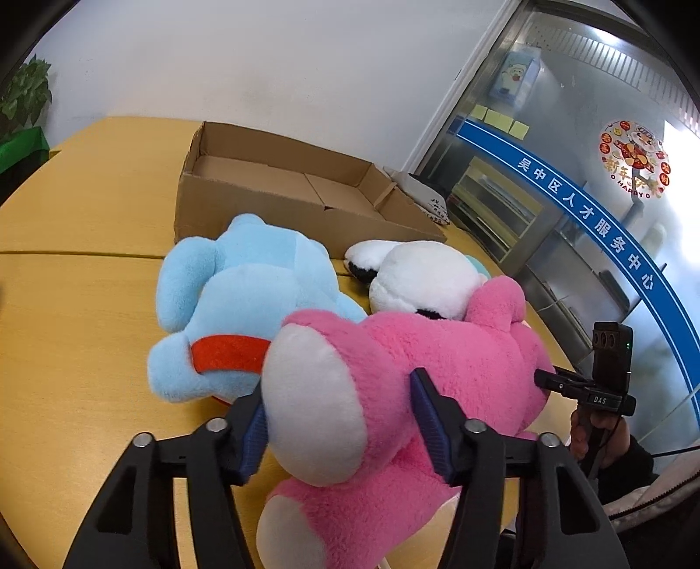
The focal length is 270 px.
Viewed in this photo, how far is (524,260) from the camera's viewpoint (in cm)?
88.4

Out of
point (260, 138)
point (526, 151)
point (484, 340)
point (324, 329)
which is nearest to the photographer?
point (324, 329)

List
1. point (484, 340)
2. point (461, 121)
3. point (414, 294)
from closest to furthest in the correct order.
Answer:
1. point (484, 340)
2. point (414, 294)
3. point (461, 121)

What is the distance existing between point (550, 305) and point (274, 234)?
988 millimetres

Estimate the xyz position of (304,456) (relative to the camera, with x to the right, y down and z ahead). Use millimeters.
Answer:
(-17, 58, 91)

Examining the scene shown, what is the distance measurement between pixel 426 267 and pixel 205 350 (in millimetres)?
238

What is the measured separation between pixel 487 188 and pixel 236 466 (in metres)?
1.26

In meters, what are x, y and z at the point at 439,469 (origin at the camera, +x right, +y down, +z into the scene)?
(0.028, 0.051, 0.069)

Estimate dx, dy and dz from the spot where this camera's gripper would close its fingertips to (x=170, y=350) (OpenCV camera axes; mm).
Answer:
(-107, -6, 7)

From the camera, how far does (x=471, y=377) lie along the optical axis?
158mm

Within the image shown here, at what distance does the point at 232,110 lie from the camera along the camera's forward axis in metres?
0.73

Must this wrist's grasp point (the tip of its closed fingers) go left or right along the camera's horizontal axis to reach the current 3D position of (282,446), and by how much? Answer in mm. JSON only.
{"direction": "left", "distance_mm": 26}

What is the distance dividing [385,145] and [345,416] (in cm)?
125.7

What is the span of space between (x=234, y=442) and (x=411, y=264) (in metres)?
0.27

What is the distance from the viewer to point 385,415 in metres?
0.10

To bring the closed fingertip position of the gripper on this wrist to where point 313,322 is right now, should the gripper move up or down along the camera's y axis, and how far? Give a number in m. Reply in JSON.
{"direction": "up", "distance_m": 0.027}

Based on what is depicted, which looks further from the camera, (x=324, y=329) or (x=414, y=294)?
(x=414, y=294)

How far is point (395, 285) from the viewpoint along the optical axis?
297 millimetres

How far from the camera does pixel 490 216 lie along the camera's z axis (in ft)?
3.29

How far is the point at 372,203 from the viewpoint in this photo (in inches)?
27.11

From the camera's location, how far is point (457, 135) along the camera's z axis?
1.09m

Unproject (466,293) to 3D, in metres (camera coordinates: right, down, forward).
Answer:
(0.130, -0.012, 0.285)

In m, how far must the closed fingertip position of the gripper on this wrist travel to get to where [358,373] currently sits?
0.04

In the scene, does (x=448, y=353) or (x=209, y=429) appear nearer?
(x=209, y=429)

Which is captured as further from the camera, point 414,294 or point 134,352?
point 414,294

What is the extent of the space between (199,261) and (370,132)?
1.10 metres

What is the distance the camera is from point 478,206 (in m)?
1.05
